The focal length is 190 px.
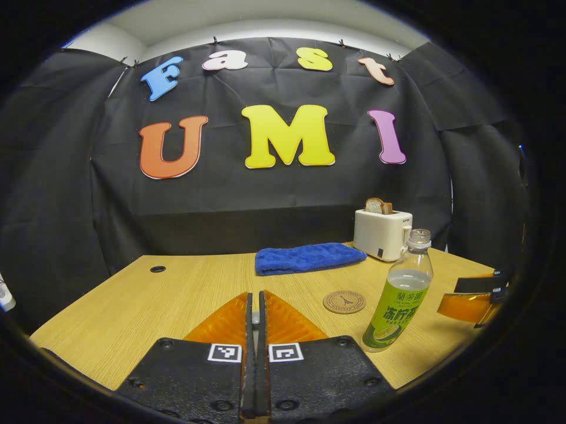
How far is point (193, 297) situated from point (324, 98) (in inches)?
35.64

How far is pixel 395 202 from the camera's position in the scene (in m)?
0.716

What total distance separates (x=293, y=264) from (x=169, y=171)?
561 mm

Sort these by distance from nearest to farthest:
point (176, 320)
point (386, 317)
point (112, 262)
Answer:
point (386, 317)
point (176, 320)
point (112, 262)

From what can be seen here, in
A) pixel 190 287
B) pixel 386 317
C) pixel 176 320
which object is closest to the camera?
pixel 386 317

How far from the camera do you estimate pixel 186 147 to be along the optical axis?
0.598 m

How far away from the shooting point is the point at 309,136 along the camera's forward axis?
653 millimetres

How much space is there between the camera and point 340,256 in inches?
19.88

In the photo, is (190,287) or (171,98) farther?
(171,98)

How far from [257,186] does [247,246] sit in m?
0.240

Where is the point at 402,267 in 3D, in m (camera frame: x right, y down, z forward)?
(0.133, 0.066, 0.167)

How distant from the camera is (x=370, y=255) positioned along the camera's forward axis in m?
0.566

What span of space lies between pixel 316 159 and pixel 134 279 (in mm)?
743

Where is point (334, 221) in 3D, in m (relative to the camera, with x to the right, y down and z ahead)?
(0.193, 0.040, 0.682)

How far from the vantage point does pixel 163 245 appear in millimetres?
592

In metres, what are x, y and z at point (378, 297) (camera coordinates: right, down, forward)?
(0.213, 0.202, 0.327)

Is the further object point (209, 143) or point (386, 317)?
point (209, 143)

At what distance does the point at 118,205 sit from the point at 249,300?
75.5 cm

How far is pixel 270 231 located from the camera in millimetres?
649

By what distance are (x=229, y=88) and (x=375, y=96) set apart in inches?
27.12

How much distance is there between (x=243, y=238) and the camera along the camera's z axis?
0.638 meters

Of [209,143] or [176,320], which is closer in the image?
[176,320]

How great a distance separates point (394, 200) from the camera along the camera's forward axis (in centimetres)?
71.4
